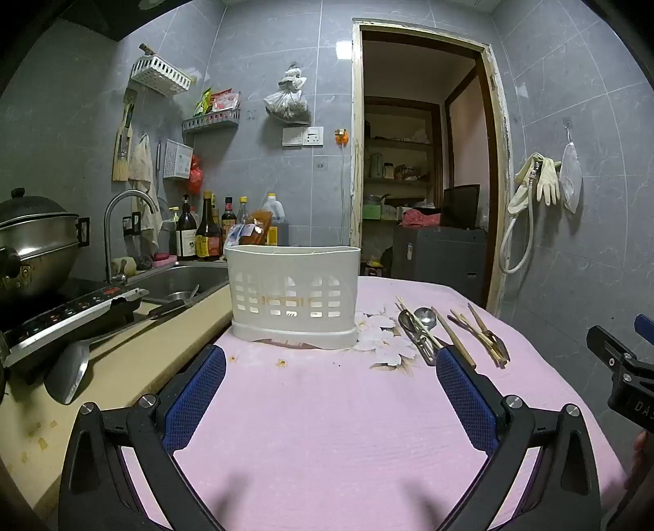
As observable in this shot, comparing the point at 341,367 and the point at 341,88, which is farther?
the point at 341,88

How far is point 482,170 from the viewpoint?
1323 mm

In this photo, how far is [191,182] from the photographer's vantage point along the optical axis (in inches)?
36.10

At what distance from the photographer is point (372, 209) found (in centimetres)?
209.9

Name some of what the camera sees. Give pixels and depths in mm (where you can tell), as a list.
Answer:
- beige counter [123,368]: 217 mm
- sink [180,282]: 802 mm
- white slotted utensil caddy [293,296]: 314 mm
- pink tablecloth [327,409]: 213 mm
- pot [37,241]
- fork [497,343]: 292 mm

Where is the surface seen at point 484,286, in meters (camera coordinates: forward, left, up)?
(1.124, -0.808, -0.055)

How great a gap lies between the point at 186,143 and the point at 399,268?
59.02 inches

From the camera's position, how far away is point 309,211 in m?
1.007

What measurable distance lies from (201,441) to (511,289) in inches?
50.89

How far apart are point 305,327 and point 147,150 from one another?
0.873m

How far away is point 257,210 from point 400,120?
1881 mm

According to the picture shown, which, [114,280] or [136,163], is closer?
[114,280]

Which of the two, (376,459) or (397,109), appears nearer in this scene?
(376,459)

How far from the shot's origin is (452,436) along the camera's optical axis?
166 millimetres

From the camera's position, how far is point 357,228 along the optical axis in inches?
40.16

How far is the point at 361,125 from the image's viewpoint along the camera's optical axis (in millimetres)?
927

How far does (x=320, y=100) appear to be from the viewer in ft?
2.911

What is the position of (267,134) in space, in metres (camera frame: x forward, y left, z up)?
(0.937, 0.261, 0.607)
